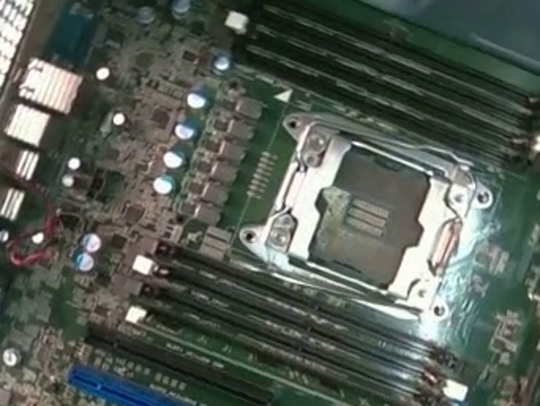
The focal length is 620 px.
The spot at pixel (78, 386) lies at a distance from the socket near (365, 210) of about 15.4 centimeters.
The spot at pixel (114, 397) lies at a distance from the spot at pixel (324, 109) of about 16.3 centimeters.
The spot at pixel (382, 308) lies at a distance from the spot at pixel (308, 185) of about 6.7 centimeters.
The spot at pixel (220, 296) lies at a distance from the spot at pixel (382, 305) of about 7.5 centimeters.
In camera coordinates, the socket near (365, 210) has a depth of 28.9 centimeters.
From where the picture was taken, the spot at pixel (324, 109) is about 29.1 centimeters away.
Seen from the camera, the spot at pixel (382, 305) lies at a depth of 28.9 centimeters.
